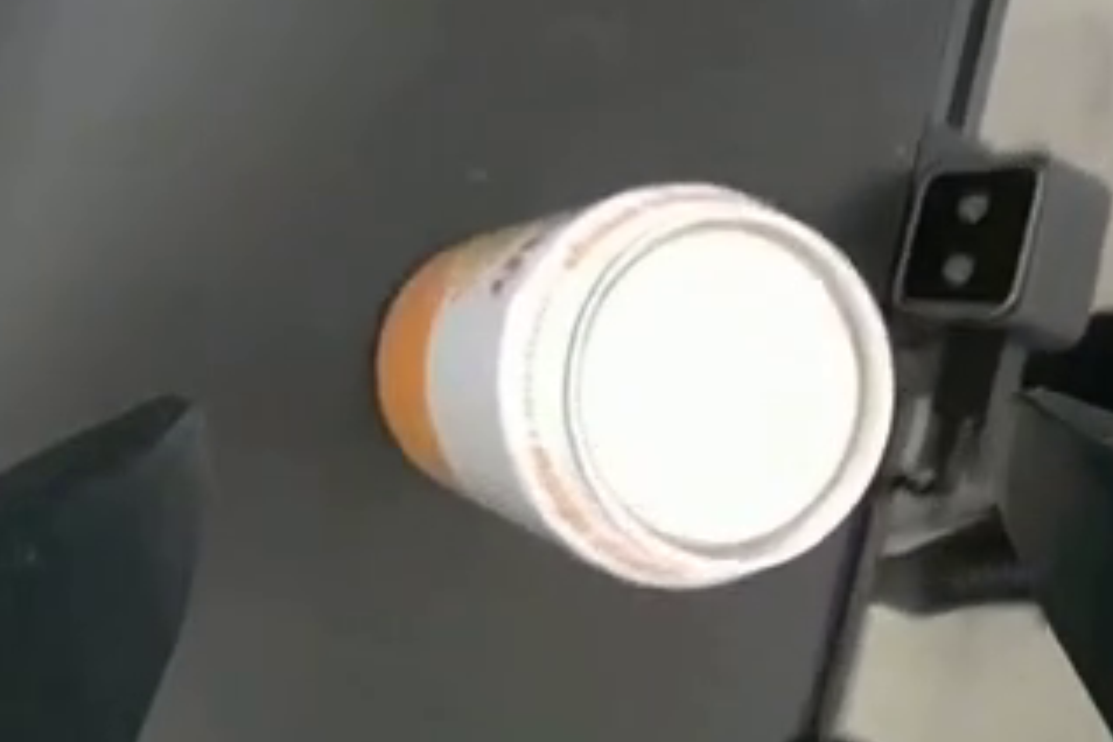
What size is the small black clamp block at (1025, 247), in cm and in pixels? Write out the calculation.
Real size: about 4.7 cm
Opposite edges: (908, 222), (1096, 263)
Size in the image = sqrt((1096 - 908)^2 + (263 - 222)^2) = 192 px
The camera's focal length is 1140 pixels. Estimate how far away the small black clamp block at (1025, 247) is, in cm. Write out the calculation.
Depth = focal length * real size / size in the image = 1140 * 4.7 / 192 = 27.9 cm
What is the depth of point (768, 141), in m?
0.315
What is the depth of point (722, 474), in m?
0.166
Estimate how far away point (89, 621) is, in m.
0.081
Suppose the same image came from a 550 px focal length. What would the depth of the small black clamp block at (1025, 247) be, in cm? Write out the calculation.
Depth = focal length * real size / size in the image = 550 * 4.7 / 192 = 13.5 cm
